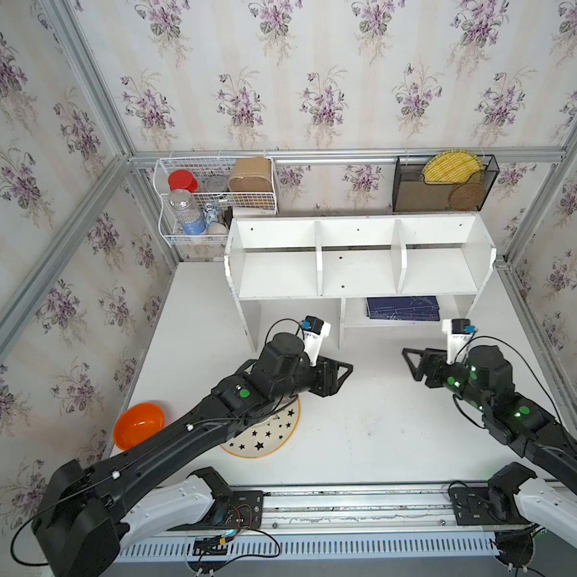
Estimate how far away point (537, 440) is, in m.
0.536
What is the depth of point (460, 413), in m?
0.691
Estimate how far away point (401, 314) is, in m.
0.906
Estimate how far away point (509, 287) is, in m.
1.185
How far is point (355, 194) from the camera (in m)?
1.100
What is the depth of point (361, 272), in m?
0.861
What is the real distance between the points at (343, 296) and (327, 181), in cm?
42.9
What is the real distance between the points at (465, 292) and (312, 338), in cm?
38.8
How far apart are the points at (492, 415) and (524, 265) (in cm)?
80.1
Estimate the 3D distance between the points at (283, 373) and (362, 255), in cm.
41.9
